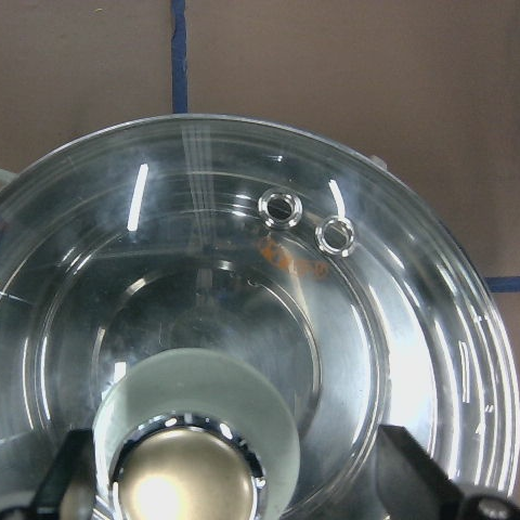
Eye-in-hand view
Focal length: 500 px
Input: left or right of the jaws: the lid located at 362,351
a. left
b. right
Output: b.
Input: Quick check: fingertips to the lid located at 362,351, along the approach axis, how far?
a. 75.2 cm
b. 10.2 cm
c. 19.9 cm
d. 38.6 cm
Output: b.
